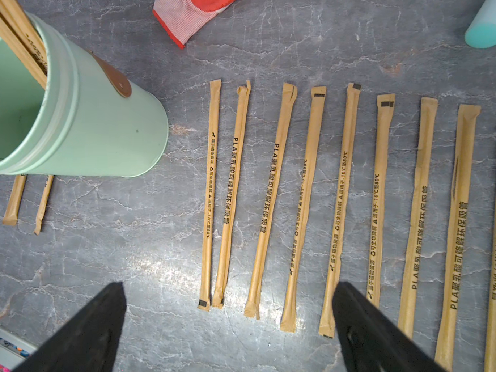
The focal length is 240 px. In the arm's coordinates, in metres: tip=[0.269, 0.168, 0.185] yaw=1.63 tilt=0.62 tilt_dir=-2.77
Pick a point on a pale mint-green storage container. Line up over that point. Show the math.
Pale mint-green storage container: at (8, 127)
Going straight down, the gripper lands at: (261, 232)
Offset right in the picture ≈ -0.194 m
Offset up in the picture ≈ 0.087 m
Picture right, in the arm's axes = (cos(yaw), sin(yaw)) = (cos(1.63), sin(1.63)) = (-0.059, 0.998)
Picture up, in the arm's axes = (-sin(yaw), cos(yaw)) = (-0.998, -0.059)
Move = offset right · picture right + offset up · picture up = -0.194 · (-0.059, 0.998) + 0.087 · (-0.998, -0.059) = (-0.075, -0.199) m
Goal = tip + move = (0.269, 0.168) + (-0.075, -0.199) = (0.194, -0.031) m
Length of the move = √((-0.075)² + (-0.199)²) = 0.213 m
Lined up before moving (within 0.02 m)? 0.213 ≥ 0.02, so no
